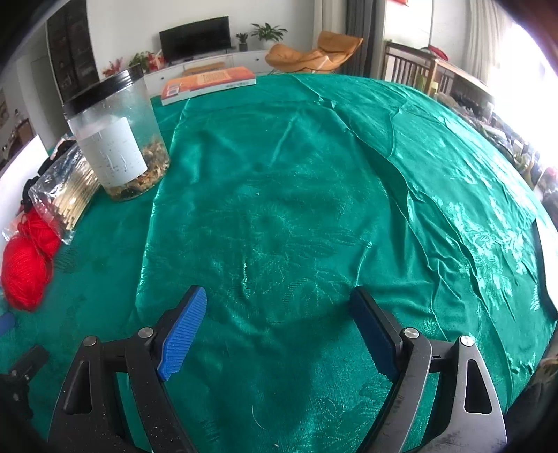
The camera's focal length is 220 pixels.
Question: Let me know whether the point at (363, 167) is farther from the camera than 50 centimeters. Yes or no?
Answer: No

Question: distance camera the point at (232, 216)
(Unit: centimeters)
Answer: 16.7 centimeters

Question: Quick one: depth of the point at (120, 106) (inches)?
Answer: 4.8 inches

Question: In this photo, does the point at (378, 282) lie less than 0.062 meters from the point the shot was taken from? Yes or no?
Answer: No

